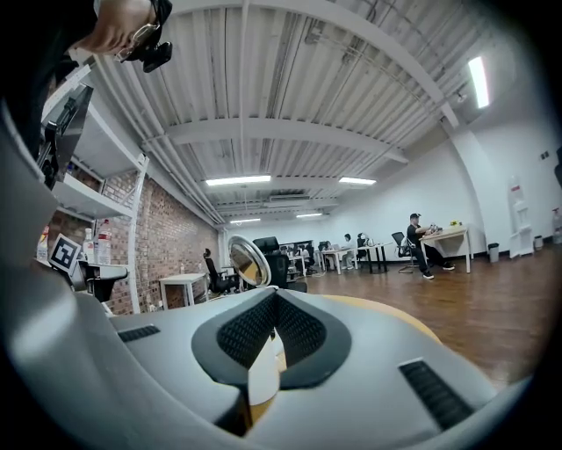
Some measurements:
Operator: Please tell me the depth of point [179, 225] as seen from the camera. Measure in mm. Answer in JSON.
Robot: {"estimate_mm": 2447}
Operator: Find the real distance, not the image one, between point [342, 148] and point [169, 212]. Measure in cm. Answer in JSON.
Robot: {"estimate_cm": 368.7}
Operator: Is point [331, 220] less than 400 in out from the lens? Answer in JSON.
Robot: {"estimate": true}
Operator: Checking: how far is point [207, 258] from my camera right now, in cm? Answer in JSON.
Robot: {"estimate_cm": 225.0}
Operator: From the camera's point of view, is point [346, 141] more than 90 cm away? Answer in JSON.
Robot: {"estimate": true}
